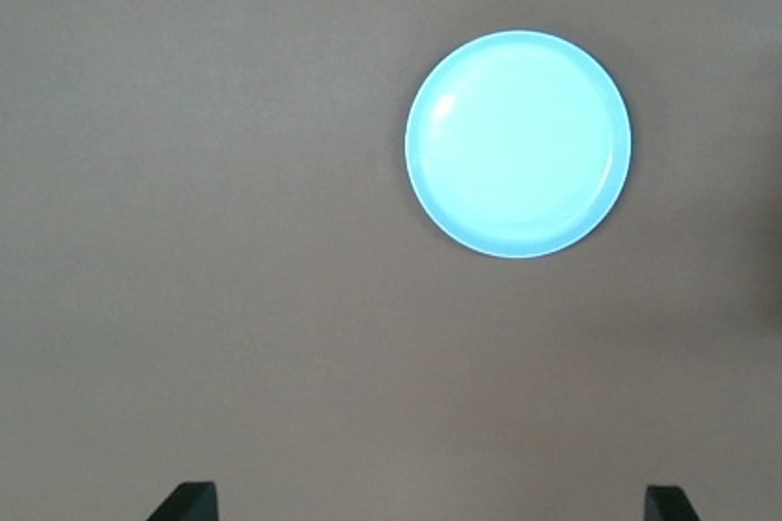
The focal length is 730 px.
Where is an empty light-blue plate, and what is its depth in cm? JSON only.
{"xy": [519, 144], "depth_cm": 60.9}
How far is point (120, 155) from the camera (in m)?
0.633
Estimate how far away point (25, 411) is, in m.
0.674
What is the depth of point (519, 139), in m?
0.608
